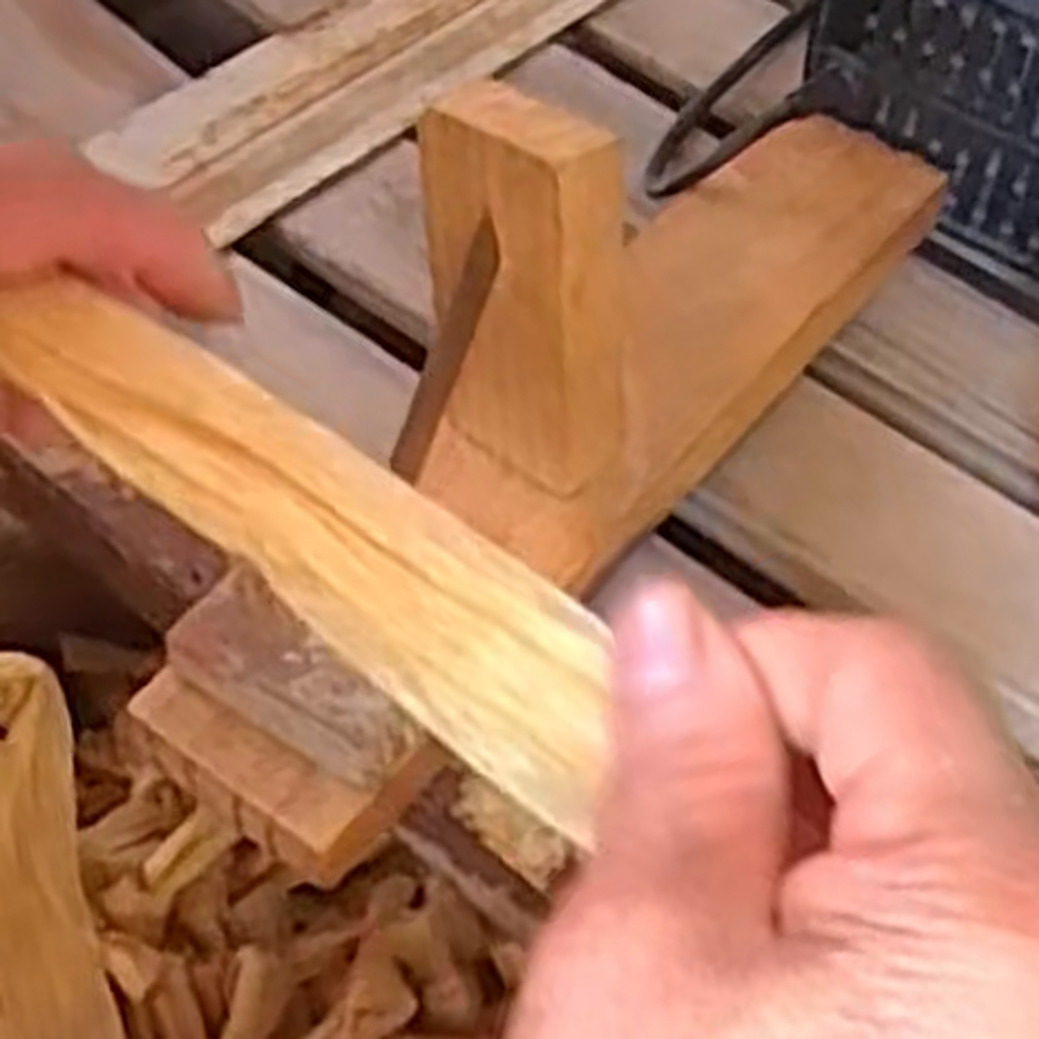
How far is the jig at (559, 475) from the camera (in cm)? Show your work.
Opposite edges: (817, 119), (204, 799)
True span ≈ 22.3 cm
Span in pixels = √((817 - 204)² + (799 - 119)²) = 916 px
Focal length ≈ 1650 px
Depth = focal length × true span / span in pixels = 1650 × 22.3 / 916 = 40.2 cm
